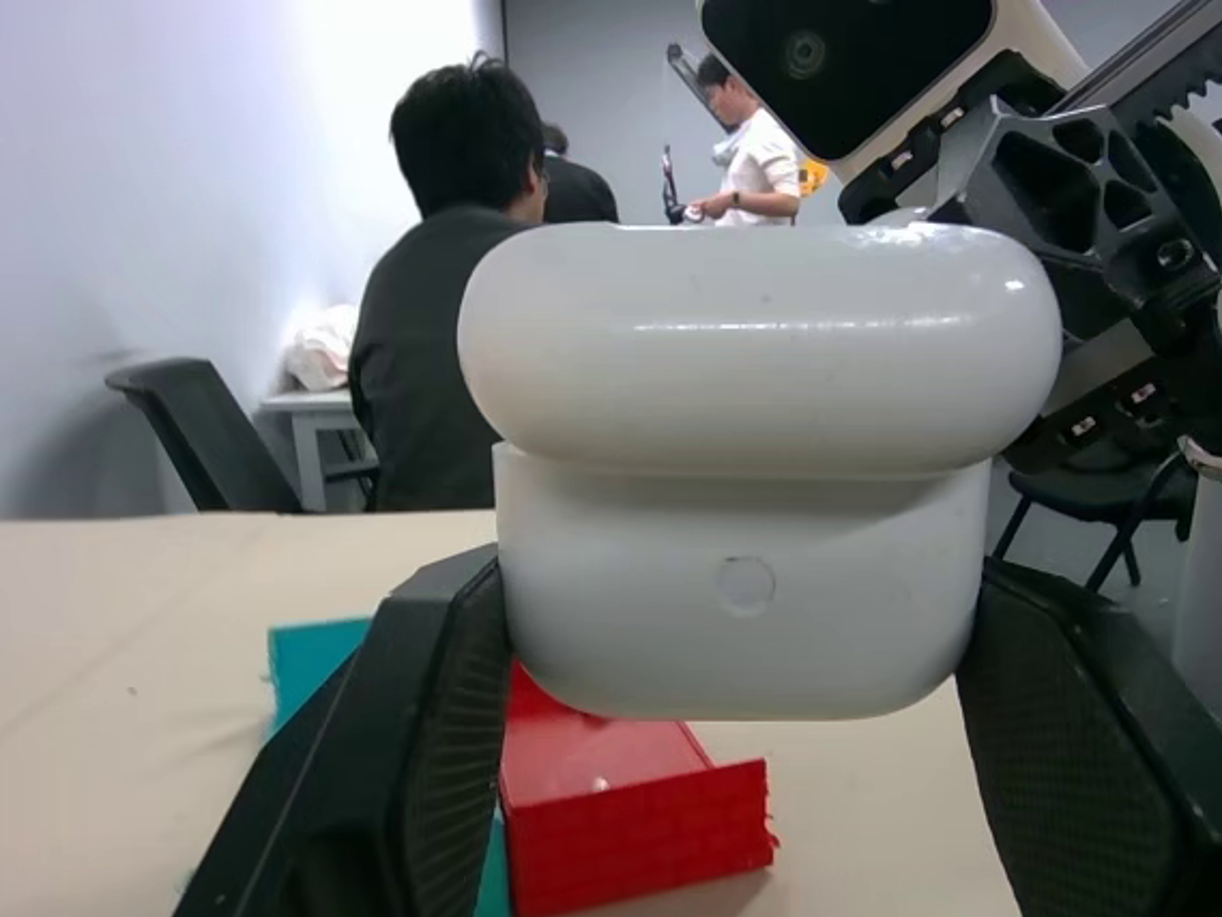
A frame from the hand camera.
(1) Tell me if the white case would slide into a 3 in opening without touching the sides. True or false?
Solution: True.
